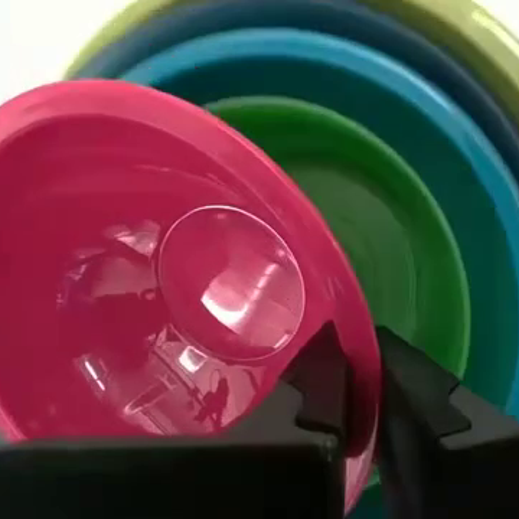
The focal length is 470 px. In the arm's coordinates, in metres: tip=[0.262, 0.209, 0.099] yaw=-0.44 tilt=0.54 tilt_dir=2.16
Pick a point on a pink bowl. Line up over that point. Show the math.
Pink bowl: at (123, 289)
Going straight down, the gripper lands at: (445, 288)
Error right in the image ~ -0.081 m
Error up in the image ~ 0.006 m
Image right, in the arm's axes = (cos(yaw), sin(yaw)) = (cos(-0.44), sin(-0.44)) = (0.905, -0.426)
Image up, in the arm's axes = (-sin(yaw), cos(yaw)) = (0.426, 0.905)
Move = error right * image right + error up * image up = -0.081 * (0.905, -0.426) + 0.006 * (0.426, 0.905) = (-0.071, 0.040) m
Target = tip + move = (0.262, 0.209) + (-0.071, 0.040) = (0.191, 0.249) m
Distance to move = sqrt((-0.071)**2 + 0.040**2) = 0.081 m
Lined up to begin with (within 0.02 m)? 0.081 >= 0.02, so no
